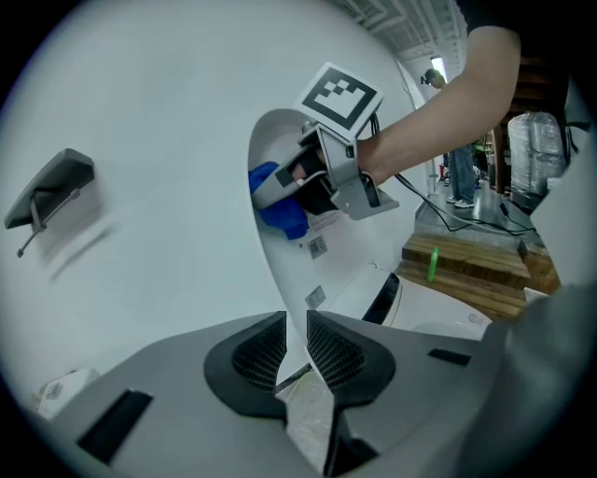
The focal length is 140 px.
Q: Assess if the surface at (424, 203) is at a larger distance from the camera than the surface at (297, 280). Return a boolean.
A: true
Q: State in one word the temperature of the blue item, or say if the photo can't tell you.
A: Unknown
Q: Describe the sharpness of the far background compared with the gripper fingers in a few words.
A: Background softer, fingers fairly sharp
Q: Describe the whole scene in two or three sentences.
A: A wide, fisheye view looks past a dark-tipped gripper toward a large, smooth white surface with a rounded recess. Someone's bare arm reaches in with a handheld device carrying a black-and-white square marker, next to something blue. In the background on the right, a person stands near wooden steps and cables.
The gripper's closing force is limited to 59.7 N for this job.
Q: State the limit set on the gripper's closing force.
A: The closing force is limited to 59.7 N.
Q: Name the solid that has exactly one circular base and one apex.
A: A cone
